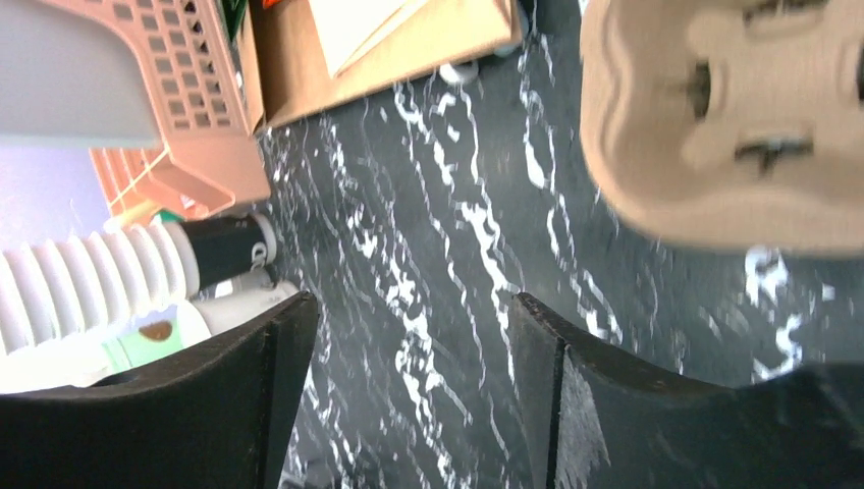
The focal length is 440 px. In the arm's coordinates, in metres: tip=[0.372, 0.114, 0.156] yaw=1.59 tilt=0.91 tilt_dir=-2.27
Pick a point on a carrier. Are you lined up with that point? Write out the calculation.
Carrier: at (723, 122)
Where the gripper would land, going straight down: (592, 222)
Offset right in the picture ≈ 0.062 m
Offset up in the picture ≈ 0.058 m
Picture right, in the arm's axes = (cos(yaw), sin(yaw)) = (cos(1.59), sin(1.59)) = (-0.019, 1.000)
Picture up, in the arm's axes = (-sin(yaw), cos(yaw)) = (-1.000, -0.019)
Move = offset right · picture right + offset up · picture up = 0.062 · (-0.019, 1.000) + 0.058 · (-1.000, -0.019) = (-0.059, 0.061) m
Target = tip + move = (0.372, 0.114) + (-0.059, 0.061) = (0.313, 0.175) m
Length of the move = √((-0.059)² + 0.061²) = 0.085 m
Lined up (within 0.02 m)? 0.085 ≥ 0.02, so no
